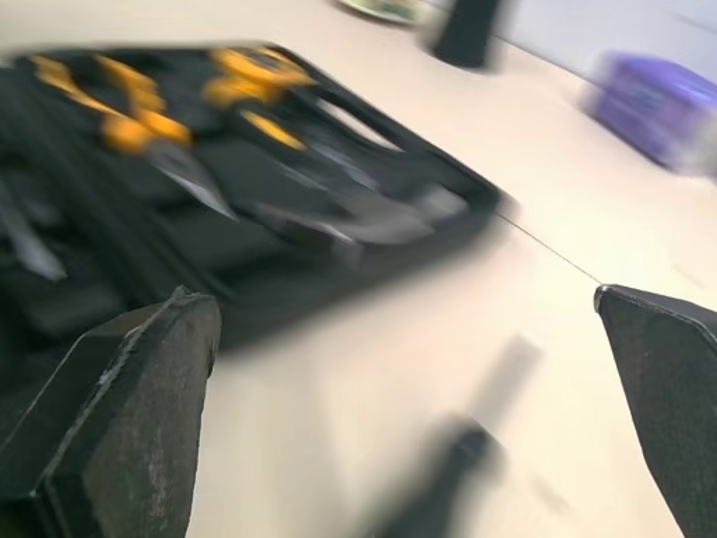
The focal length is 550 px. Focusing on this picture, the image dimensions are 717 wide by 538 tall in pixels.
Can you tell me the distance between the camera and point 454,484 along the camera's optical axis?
18.0 cm

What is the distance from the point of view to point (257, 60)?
1.185 feet

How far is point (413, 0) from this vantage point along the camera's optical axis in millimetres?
624

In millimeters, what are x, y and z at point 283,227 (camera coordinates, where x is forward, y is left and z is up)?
(236, 33, 18)

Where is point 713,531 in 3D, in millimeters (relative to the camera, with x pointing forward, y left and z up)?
(69, -45, -33)

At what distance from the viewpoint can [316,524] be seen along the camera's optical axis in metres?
0.161

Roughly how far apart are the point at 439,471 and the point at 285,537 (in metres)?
0.054

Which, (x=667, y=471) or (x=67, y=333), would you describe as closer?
(x=667, y=471)

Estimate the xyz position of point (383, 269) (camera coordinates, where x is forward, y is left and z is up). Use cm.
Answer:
(23.5, -1.0, 0.0)

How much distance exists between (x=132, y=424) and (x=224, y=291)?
0.443ft

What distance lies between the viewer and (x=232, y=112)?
305mm

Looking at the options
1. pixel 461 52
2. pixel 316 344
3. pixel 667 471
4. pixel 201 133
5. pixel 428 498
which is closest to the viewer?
pixel 667 471

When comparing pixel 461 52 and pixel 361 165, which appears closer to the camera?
pixel 361 165

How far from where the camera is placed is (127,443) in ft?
0.208

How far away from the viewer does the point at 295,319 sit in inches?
8.21

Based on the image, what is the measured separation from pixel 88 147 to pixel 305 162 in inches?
3.91

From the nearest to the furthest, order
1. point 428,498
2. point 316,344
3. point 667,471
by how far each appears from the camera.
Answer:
point 667,471
point 428,498
point 316,344

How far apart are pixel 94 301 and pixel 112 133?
10.9cm

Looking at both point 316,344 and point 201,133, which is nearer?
point 316,344

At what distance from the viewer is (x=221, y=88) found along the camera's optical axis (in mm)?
319

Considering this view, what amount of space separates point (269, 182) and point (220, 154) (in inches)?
1.26

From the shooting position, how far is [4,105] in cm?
26.2
